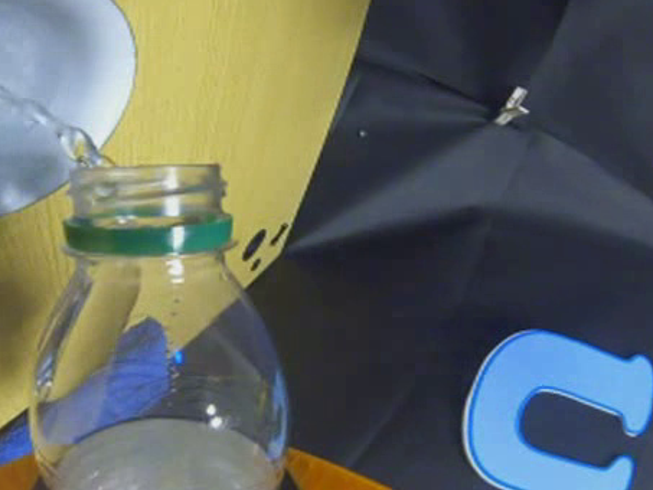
Find the distance between the surface at (77,358) and the surface at (362,306).
[a] 2572 millimetres
[b] 561 millimetres
[c] 262 millimetres
[d] 1202 millimetres
[b]
Quick one: depth of the surface at (77,358)?
[a] 80 millimetres
[b] 155 millimetres
[a]
I'm trying to tell which is farther from the camera, the surface at (362,306) or the surface at (212,438).
[a] the surface at (212,438)
[b] the surface at (362,306)
[b]
Report the depth value at the surface at (319,411).
[a] 295 millimetres
[b] 156 millimetres
[c] 558 millimetres
[c]
Check: the surface at (167,440) nearer than 100 millimetres to camera?
[a] No
[b] Yes
[b]
Depth of the surface at (447,401) from the viewer?
[a] 1089 millimetres
[b] 1554 millimetres
[c] 763 millimetres
[d] 534 millimetres
[d]
Quick one: depth of the surface at (316,234)?
[a] 2064 millimetres
[b] 1211 millimetres
[c] 710 millimetres
[c]
